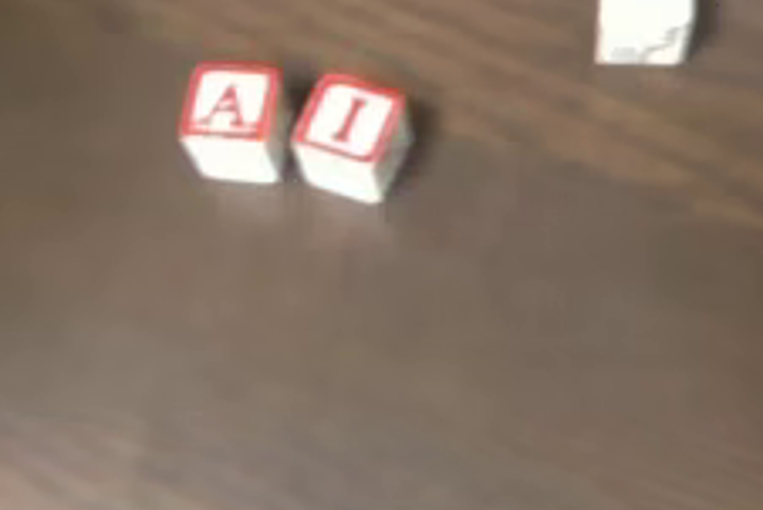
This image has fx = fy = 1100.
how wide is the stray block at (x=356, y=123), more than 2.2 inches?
no
